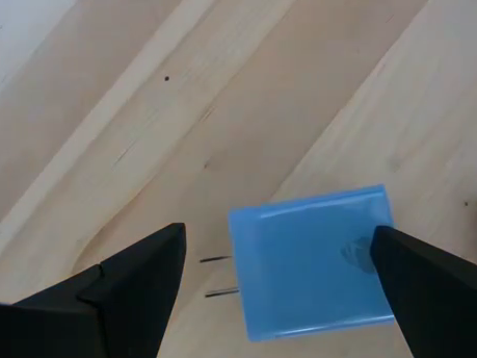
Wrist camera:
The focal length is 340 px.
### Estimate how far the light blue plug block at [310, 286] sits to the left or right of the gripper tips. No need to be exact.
right: 1 cm

